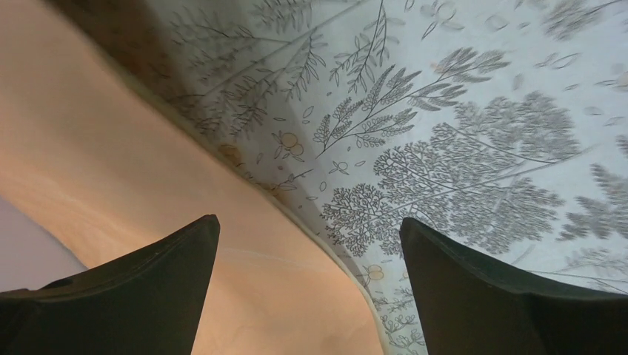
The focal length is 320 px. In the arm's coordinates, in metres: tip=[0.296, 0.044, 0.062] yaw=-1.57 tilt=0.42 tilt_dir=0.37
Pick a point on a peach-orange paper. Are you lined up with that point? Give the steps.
Peach-orange paper: pixel (155, 175)
Where the gripper would land: (326, 168)
Error right in the image ~ -0.120 m
Error up in the image ~ -0.014 m
Image right, in the arm's axes = (cos(yaw), sin(yaw)) = (cos(-1.57), sin(-1.57)) = (0.001, -1.000)
Image up, in the arm's axes = (-sin(yaw), cos(yaw)) = (1.000, 0.001)
Move = error right * image right + error up * image up = -0.120 * (0.001, -1.000) + (-0.014) * (1.000, 0.001) = (-0.014, 0.120) m
Goal = tip + move = (0.296, 0.044) + (-0.014, 0.120) = (0.282, 0.164) m
Distance to move = sqrt((-0.014)**2 + 0.120**2) = 0.121 m
Lined up (within 0.02 m)? 0.121 >= 0.02, so no
